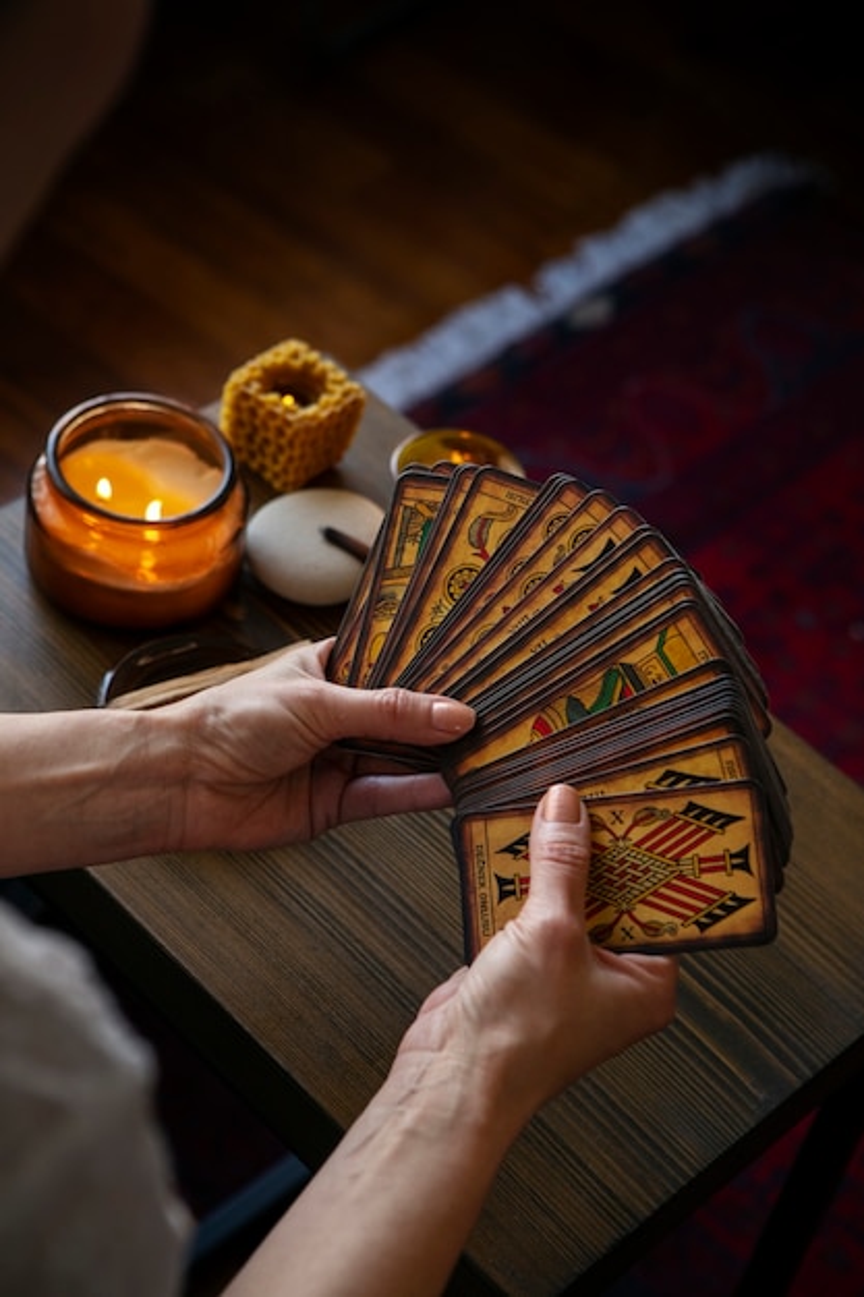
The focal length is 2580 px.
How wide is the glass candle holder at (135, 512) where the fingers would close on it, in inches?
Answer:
About 3.9 inches
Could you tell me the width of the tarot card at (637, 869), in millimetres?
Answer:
About 55 millimetres
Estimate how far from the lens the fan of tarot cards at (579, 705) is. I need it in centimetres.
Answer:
About 96.3 centimetres
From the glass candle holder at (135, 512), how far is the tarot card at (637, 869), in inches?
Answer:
About 11.3 inches
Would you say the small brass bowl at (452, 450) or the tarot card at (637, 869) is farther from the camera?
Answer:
The small brass bowl
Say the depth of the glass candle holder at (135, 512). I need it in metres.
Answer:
About 1.089 metres
